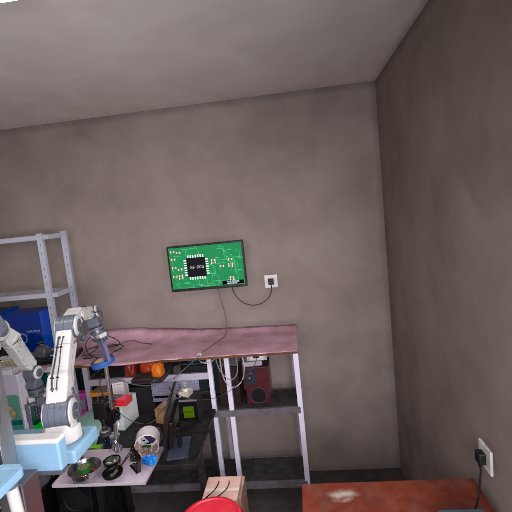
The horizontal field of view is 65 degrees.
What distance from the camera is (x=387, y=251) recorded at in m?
2.492

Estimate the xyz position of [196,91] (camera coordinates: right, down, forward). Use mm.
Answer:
(-335, -925, 2260)

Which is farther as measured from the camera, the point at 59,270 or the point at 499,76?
the point at 59,270

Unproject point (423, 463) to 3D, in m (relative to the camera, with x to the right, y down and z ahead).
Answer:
(0.880, 1.090, 2.110)

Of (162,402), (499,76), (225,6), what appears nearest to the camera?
(499,76)

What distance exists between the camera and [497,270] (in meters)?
1.139

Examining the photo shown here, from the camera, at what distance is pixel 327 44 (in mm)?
1779

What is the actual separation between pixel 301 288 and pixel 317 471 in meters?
1.274

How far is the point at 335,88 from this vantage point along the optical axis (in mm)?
2429

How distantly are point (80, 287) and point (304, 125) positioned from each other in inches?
71.87

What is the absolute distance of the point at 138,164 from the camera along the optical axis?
2594 millimetres

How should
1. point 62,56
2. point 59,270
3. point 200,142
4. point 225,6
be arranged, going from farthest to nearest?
point 59,270 → point 200,142 → point 62,56 → point 225,6

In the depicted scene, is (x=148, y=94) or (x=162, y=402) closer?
(x=148, y=94)

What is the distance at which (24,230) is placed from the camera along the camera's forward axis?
8.922 feet

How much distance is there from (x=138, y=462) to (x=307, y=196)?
5.643 feet

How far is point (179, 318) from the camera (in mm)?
2700

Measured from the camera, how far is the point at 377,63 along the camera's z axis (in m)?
2.103

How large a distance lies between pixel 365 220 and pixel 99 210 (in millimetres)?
1726

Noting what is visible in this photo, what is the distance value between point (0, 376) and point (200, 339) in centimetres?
135.6

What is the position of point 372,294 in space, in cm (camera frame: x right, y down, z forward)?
(74.4, 24.6, 256.5)

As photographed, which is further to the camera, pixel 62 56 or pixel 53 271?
pixel 53 271

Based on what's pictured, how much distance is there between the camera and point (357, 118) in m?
2.440

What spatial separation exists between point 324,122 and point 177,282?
4.481 ft
